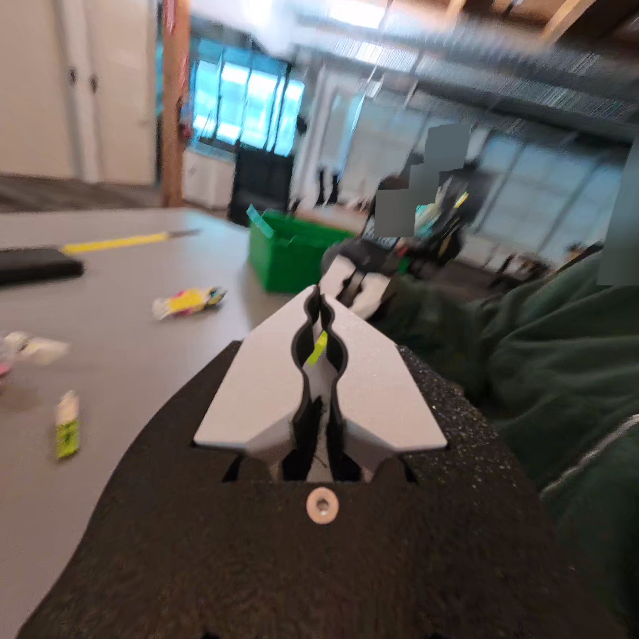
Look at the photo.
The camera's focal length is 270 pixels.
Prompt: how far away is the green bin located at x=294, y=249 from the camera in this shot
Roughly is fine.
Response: ~43 centimetres

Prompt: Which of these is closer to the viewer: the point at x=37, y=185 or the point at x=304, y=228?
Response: the point at x=304, y=228

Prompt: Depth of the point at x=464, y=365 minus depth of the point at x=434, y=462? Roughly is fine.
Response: ~30 centimetres

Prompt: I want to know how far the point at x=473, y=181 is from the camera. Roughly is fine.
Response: ~495 centimetres

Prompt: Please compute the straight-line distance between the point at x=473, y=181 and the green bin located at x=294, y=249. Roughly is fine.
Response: ~589 centimetres

